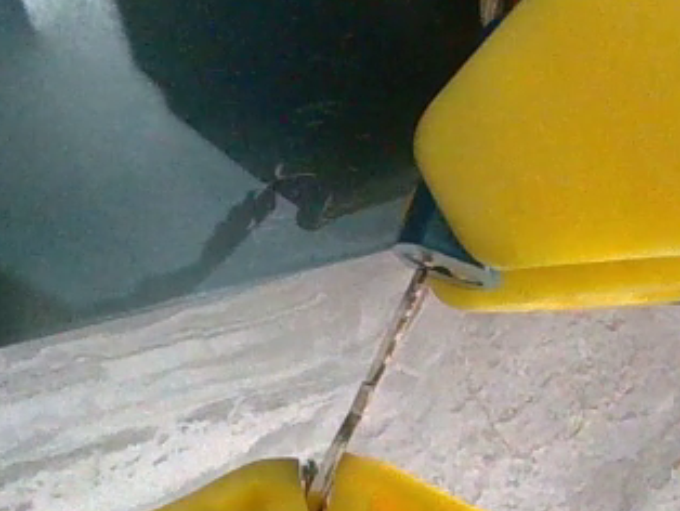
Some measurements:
The camera's distance to the surface at x=516, y=156 comes out to 2.8 inches.
By my estimate, the surface at x=637, y=204 is 2.6 inches from the camera.
The distance of the surface at x=561, y=388 from the surface at x=546, y=507 is about 1.5 inches.
The estimated depth of the surface at x=113, y=496 from the camera is 6.2 inches.
By my estimate, the surface at x=87, y=418 is 6.3 inches from the camera.
